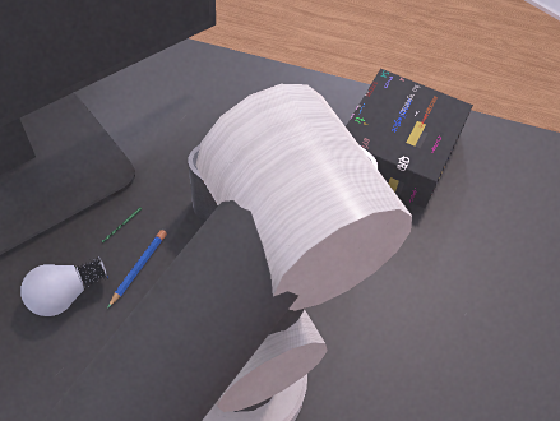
Input: Estimate how far from the lens the box @ 408,133 is. [cm] Roughly is fine.
Output: 75
Input: Give me the depth of the bulb @ 58,286. [cm] Roughly is fine.
Output: 63
Input: Say whether the spot at 250,184 sits closer to the lens than the spot at 1,75 does.
Output: Yes
